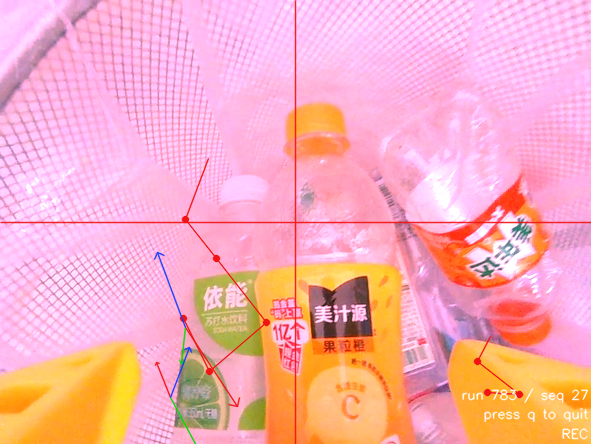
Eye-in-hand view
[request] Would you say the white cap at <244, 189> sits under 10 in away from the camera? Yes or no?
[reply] yes
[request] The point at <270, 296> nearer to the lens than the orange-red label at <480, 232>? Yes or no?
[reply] yes
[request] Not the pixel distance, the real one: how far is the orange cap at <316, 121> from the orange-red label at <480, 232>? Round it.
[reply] 3 in
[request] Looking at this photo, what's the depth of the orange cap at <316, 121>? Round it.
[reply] 6 in
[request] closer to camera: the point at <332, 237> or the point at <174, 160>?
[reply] the point at <332, 237>
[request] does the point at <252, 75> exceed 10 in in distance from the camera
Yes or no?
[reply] no
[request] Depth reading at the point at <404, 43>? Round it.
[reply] 6 in
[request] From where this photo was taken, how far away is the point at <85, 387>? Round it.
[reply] 3 in
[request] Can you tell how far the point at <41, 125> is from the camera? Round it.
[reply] 5 in
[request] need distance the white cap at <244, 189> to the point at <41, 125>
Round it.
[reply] 4 in
